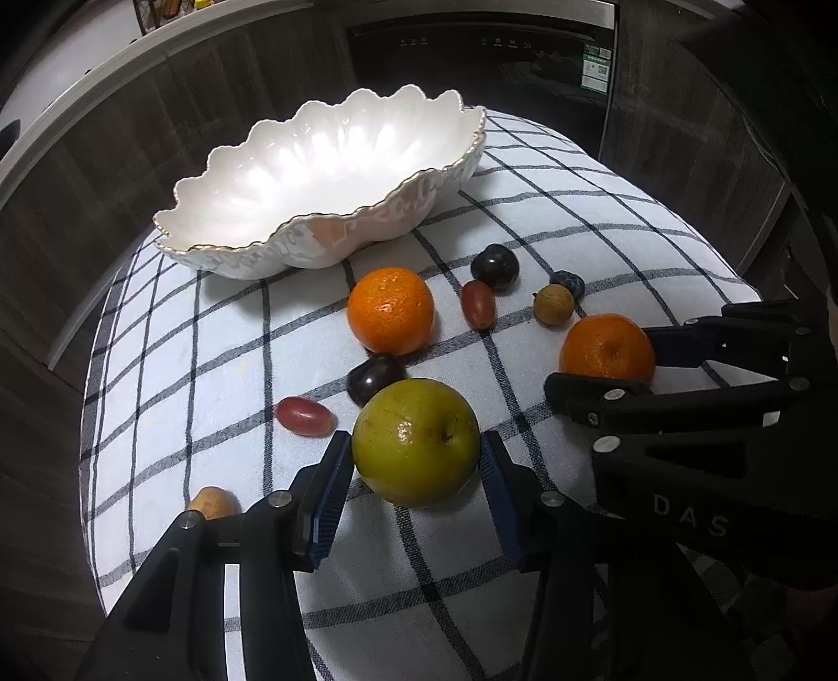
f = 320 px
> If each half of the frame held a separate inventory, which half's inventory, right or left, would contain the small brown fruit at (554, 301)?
right
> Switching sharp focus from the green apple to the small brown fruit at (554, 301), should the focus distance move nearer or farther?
farther
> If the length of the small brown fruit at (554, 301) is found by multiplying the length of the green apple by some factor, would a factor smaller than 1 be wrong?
no
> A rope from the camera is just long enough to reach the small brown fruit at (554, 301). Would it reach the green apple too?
yes
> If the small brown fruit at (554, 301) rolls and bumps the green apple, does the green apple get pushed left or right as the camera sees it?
left
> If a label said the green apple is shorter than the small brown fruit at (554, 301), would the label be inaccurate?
yes
